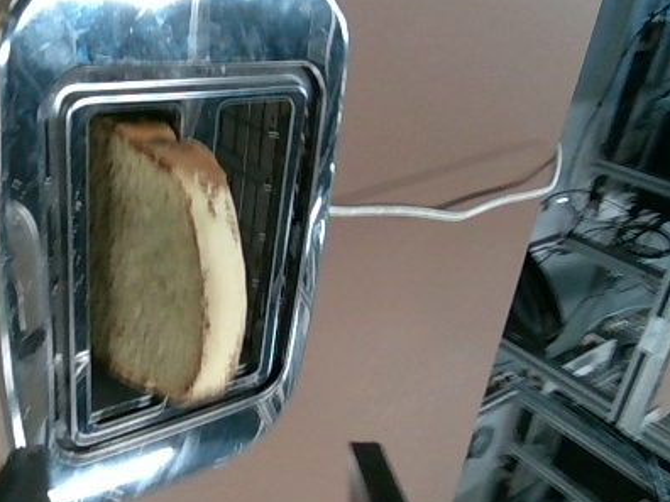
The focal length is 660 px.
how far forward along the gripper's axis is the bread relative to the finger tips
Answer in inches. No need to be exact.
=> about 3 inches
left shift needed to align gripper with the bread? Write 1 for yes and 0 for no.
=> 1
